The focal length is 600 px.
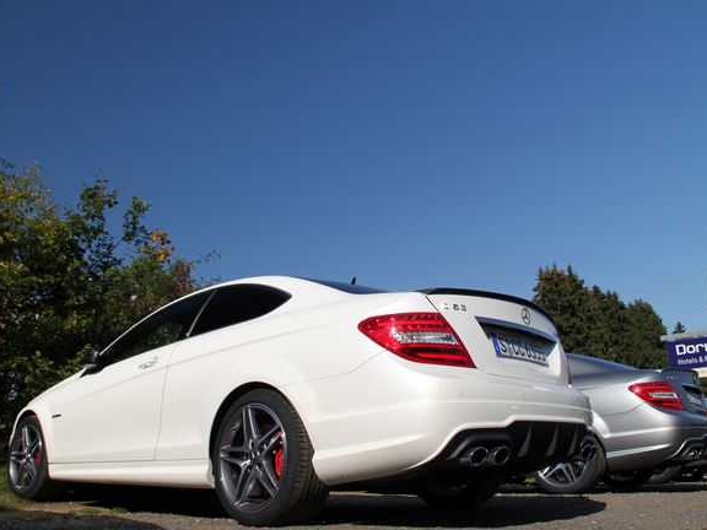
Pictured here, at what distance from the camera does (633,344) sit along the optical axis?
59780 mm

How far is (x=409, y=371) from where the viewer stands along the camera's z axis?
2853mm

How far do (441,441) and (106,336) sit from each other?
926 centimetres

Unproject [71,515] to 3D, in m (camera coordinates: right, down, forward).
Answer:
(-1.84, 1.64, 3.92)

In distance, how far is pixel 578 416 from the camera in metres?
3.44

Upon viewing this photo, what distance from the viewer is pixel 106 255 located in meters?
11.5

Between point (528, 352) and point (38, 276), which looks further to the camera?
point (38, 276)

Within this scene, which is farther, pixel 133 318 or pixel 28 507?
pixel 133 318

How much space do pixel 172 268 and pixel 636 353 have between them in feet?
187

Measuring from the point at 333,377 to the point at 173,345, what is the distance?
1605 millimetres

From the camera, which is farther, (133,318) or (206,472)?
(133,318)

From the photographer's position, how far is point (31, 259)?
1029cm

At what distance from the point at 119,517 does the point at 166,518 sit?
0.30 meters

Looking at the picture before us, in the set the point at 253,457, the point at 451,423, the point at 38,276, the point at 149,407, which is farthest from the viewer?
the point at 38,276

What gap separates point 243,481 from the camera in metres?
3.39

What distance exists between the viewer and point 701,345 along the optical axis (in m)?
37.4

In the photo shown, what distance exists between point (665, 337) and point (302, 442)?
42155 millimetres

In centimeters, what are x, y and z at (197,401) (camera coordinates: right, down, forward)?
(-97, 85, 373)

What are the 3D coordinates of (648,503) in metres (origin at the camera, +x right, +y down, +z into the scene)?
(2.32, 1.88, 4.79)

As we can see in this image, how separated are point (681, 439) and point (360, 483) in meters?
4.14

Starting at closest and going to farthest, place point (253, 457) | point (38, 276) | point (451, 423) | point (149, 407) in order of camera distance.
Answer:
point (451, 423)
point (253, 457)
point (149, 407)
point (38, 276)

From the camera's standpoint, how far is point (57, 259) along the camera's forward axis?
406 inches

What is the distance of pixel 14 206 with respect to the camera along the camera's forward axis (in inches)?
406
